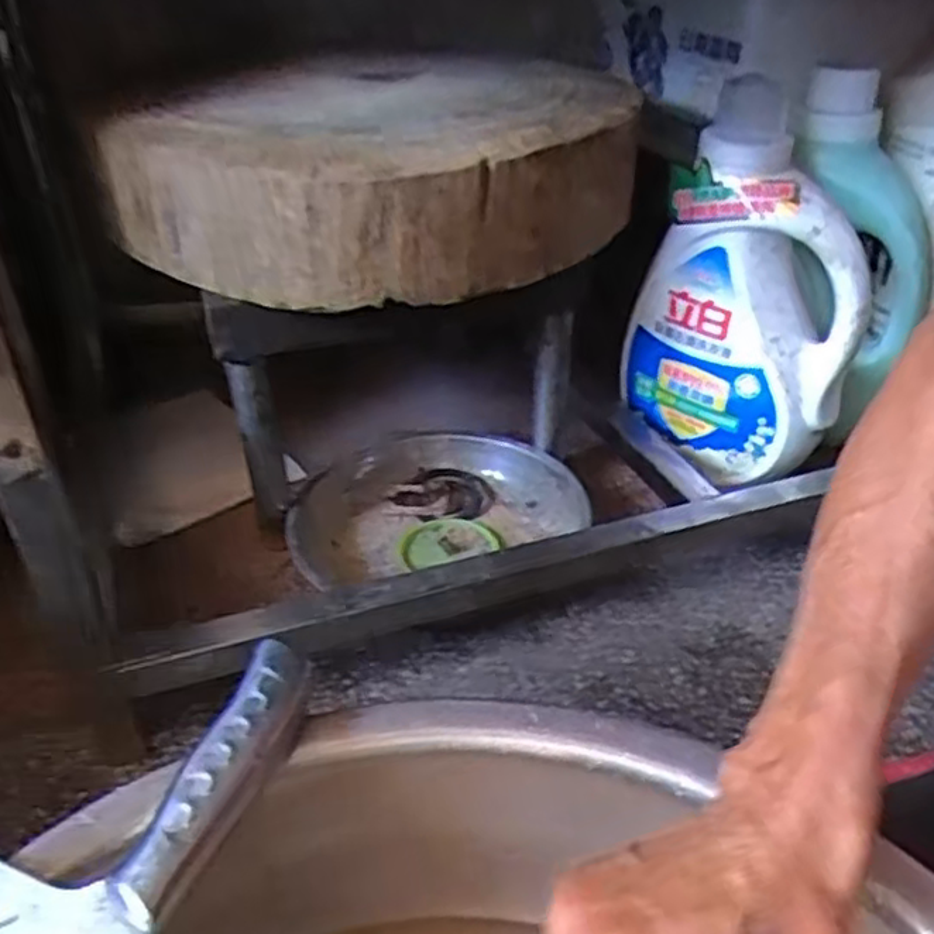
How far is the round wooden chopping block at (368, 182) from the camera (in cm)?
60.0
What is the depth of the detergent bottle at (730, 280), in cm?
64.4
